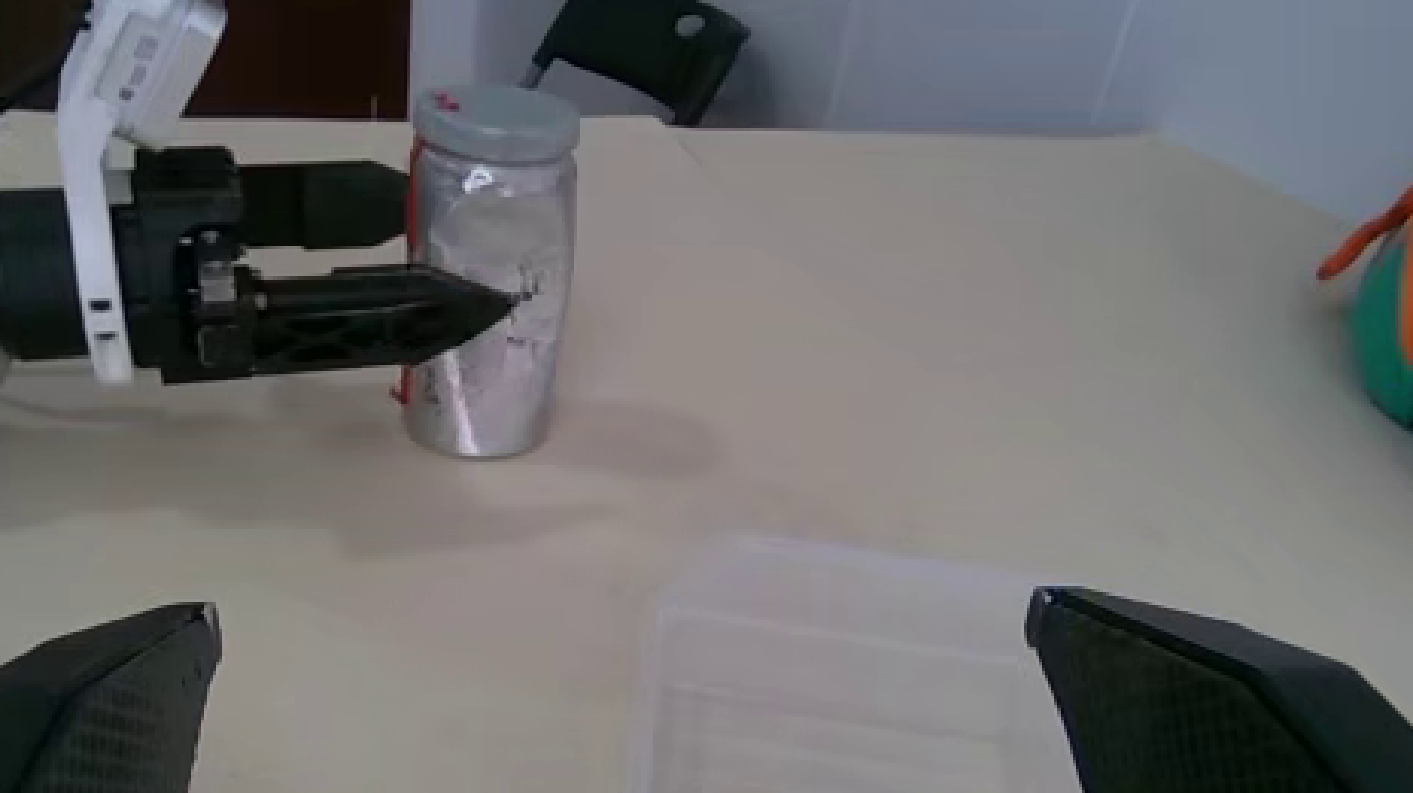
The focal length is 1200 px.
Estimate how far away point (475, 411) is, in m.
0.375
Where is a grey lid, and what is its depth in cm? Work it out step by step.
Position in the image: (484, 123)
Edge pixels: (414, 124), (578, 124)
Apparent span = 578 - 414 = 164 px
Actual span ≈ 4.8 cm
Distance = focal length * actual span / apparent span = 1200 * 4.8 / 164 = 35.1 cm
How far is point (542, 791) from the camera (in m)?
0.272
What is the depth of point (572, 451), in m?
0.396
